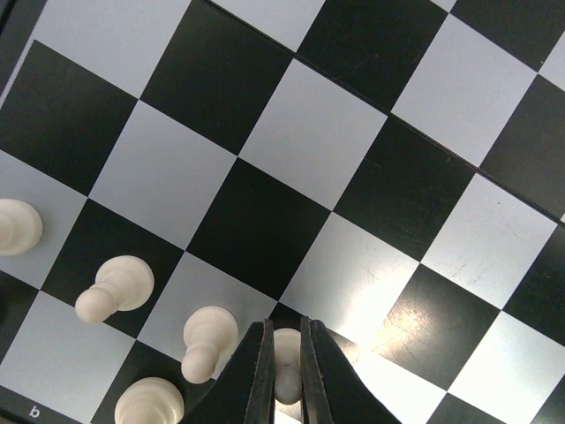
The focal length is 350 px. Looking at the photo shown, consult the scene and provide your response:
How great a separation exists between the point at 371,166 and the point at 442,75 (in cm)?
3.3

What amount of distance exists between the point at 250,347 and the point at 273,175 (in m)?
0.048

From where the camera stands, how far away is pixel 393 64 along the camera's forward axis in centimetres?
9.7

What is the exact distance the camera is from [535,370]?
11.2cm

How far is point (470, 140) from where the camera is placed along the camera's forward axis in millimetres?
101

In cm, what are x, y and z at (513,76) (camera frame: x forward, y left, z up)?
(9.9, -6.6, 4.0)

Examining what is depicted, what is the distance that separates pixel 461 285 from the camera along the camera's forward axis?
10.7cm

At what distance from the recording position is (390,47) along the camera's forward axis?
0.318 feet

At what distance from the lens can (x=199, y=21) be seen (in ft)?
0.308

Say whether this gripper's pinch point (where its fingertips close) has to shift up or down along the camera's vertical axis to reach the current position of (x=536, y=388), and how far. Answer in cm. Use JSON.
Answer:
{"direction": "down", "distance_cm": 2.2}

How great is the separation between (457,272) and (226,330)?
72mm

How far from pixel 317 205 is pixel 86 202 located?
0.219 ft

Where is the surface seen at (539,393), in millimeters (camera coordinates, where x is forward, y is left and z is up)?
(113, -84, -59)

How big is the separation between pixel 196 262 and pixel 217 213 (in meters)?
0.016

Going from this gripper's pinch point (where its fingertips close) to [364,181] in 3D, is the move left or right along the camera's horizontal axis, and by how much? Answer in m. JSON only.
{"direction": "right", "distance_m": 0.022}

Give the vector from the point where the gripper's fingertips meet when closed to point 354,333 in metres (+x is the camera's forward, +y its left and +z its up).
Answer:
(0.012, -0.021, -0.002)

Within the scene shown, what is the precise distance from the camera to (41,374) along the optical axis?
0.342 feet

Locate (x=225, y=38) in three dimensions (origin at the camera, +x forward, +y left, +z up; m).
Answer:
(0.095, 0.017, 0.049)

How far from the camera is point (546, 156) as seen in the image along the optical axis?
0.103m

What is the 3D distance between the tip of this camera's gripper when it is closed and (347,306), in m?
0.022

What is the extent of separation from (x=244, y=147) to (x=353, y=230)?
0.040 m

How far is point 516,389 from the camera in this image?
0.112m
